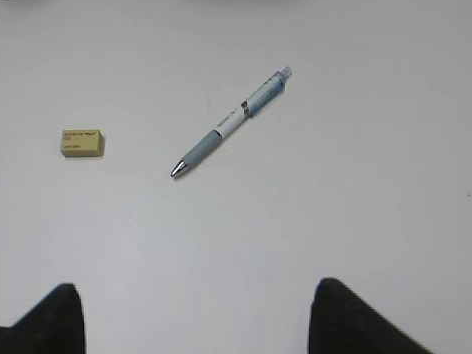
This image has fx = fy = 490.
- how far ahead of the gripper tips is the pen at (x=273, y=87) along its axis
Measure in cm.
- 33.1 cm
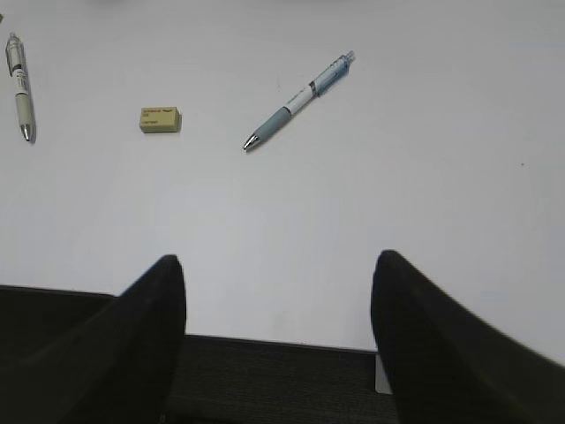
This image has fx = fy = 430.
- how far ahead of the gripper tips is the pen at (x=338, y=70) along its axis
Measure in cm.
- 31.5 cm
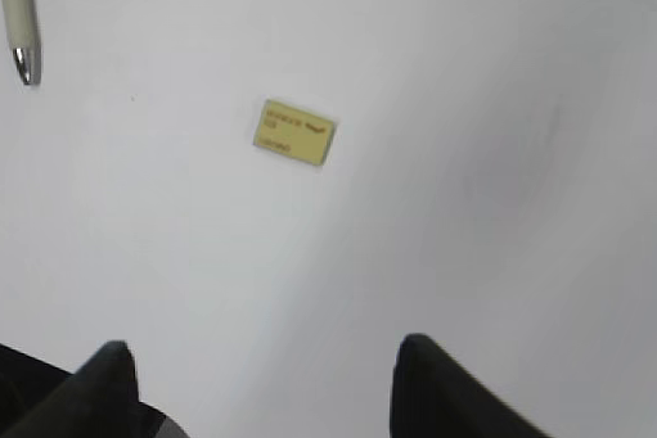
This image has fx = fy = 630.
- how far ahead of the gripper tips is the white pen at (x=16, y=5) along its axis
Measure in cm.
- 19.2 cm
